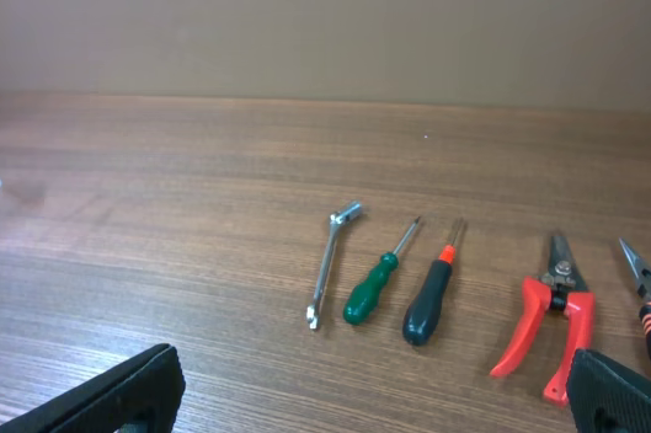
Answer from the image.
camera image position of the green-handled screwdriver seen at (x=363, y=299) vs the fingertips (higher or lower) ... Higher
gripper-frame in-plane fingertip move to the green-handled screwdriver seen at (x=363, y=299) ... Left 1.0 cm, down 10.4 cm
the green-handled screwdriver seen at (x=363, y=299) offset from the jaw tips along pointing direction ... 17.1 cm
